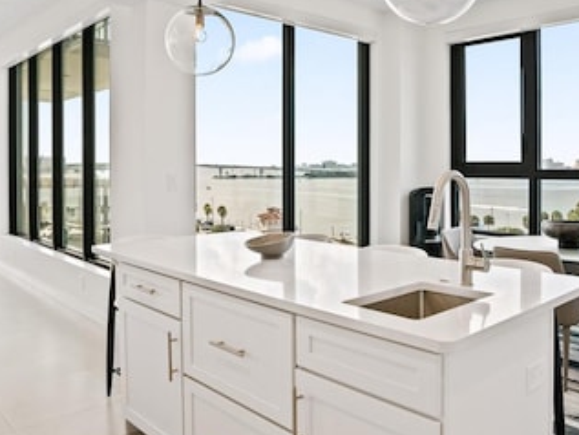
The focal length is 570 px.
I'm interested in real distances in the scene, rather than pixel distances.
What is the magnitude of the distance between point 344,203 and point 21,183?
3.78m

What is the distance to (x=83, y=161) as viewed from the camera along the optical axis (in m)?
5.27

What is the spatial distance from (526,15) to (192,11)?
330 centimetres

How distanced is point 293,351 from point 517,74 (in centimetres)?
439

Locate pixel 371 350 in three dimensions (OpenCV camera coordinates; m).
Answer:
(0.22, 0.35, 1.54)

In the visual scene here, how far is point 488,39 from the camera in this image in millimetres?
5357

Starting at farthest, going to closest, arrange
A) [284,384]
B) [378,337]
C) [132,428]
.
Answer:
[132,428]
[284,384]
[378,337]

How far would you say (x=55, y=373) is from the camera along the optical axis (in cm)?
376

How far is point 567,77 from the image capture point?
4837mm

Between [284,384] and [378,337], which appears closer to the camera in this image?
[378,337]

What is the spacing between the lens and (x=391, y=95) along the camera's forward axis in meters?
5.62

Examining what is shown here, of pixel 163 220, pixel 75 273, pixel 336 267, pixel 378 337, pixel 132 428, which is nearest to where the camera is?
pixel 378 337

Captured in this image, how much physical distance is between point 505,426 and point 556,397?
937 mm

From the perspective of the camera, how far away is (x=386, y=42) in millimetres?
5603

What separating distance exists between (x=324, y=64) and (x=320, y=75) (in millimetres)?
120

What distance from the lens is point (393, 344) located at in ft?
4.86

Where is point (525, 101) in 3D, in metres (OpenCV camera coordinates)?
(2.22, -1.09, 5.12)

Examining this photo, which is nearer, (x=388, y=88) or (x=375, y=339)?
(x=375, y=339)

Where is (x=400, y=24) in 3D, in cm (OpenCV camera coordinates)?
(112, -193, 549)

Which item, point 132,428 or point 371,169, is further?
point 371,169

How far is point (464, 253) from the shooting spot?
6.34 feet

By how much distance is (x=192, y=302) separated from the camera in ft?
7.41

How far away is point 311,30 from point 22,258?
397 cm
